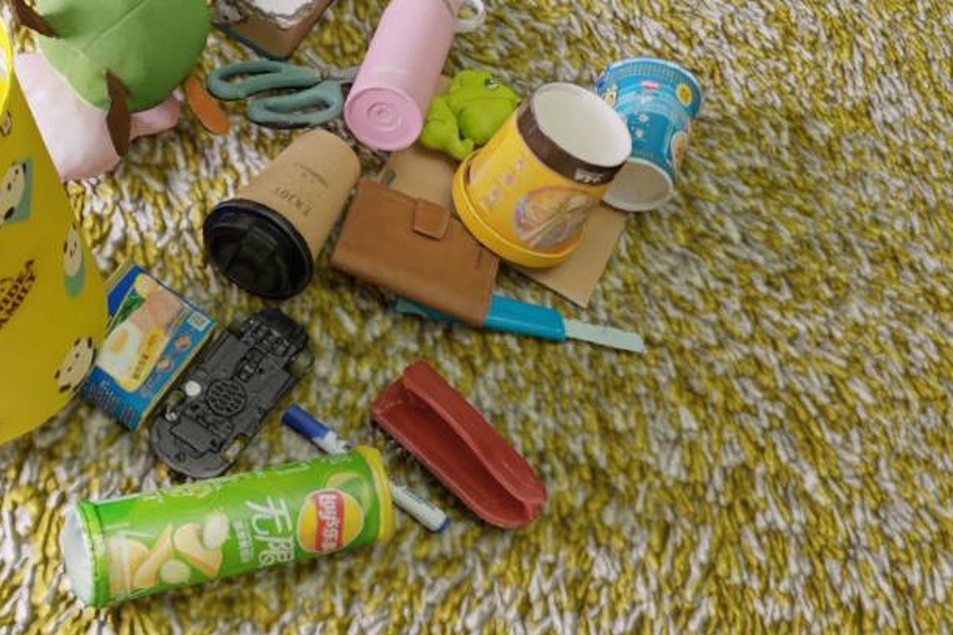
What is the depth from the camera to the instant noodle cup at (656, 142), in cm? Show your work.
Edges: (646, 57), (646, 211)
Real size across the view ≈ 13.4 cm
Apparent size = 211 − 57 = 154 px
Focal length ≈ 1430 px
Depth = focal length × real size / apparent size = 1430 × 13.4 / 154 = 124.4 cm
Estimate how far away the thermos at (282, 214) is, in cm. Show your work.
Edges: (322, 129), (244, 290)
Real size across the view ≈ 14.0 cm
Apparent size = √((322 − 244)² + (290 − 129)²) = 179 px
Depth = focal length × real size / apparent size = 1430 × 14.0 / 179 = 111.8 cm
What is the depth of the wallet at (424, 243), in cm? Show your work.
Edges: (343, 221), (494, 281)
Real size across the view ≈ 13.1 cm
Apparent size = √((494 − 343)² + (281 − 221)²) = 162 px
Depth = focal length × real size / apparent size = 1430 × 13.1 / 162 = 115.6 cm
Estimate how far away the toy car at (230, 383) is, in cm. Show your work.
Edges: (289, 317), (168, 466)
Real size across the view ≈ 14.1 cm
Apparent size = √((289 − 168)² + (466 − 317)²) = 192 px
Depth = focal length × real size / apparent size = 1430 × 14.1 / 192 = 105.0 cm
